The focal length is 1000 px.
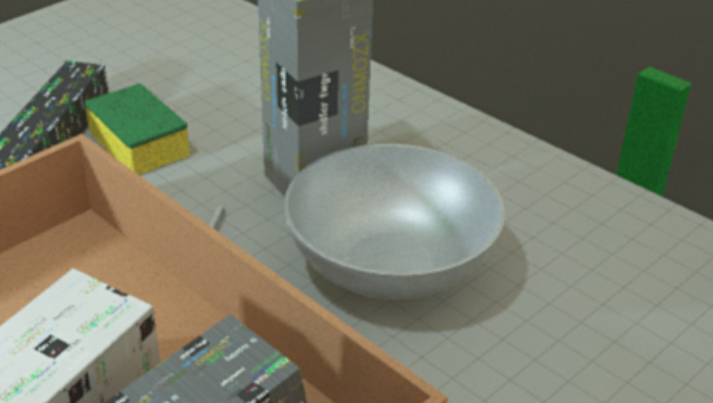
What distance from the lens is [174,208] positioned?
2.441 ft

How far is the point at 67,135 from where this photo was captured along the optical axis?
929 millimetres

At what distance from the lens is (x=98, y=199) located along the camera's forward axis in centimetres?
83.8

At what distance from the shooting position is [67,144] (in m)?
0.810

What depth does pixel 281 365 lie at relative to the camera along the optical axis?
588 millimetres

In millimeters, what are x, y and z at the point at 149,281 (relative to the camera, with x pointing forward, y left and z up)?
(785, 164, -64)

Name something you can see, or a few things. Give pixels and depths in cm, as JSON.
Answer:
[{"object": "bowl", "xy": [394, 219], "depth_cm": 85.2}, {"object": "box", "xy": [312, 62], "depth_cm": 78.6}, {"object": "sponge", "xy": [138, 129], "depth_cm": 90.1}]

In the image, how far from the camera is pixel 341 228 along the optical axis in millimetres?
837

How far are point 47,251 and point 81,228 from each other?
0.039 meters

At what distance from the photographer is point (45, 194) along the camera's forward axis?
815 millimetres

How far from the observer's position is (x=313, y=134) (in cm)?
82.6

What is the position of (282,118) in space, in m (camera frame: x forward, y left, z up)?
(0.836, 0.062, 0.070)
